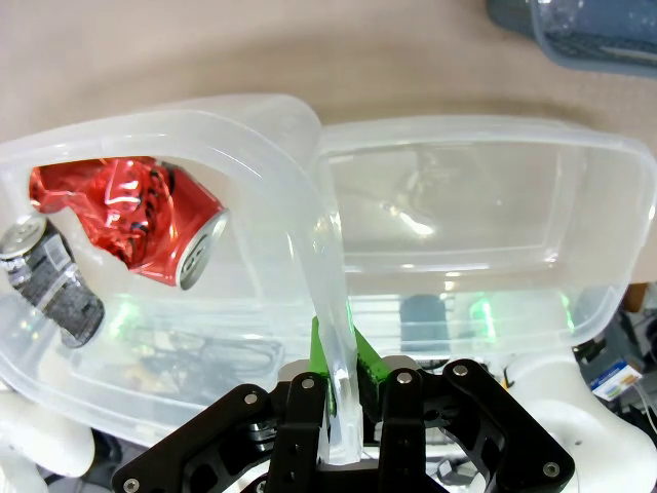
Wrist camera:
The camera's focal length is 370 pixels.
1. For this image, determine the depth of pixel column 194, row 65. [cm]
28.7 cm
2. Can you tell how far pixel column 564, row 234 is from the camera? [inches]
13.6 in
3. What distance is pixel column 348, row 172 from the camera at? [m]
0.337 m
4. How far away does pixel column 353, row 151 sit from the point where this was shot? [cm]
32.4 cm
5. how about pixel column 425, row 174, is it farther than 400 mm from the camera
no
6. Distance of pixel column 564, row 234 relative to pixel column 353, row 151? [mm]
243 mm
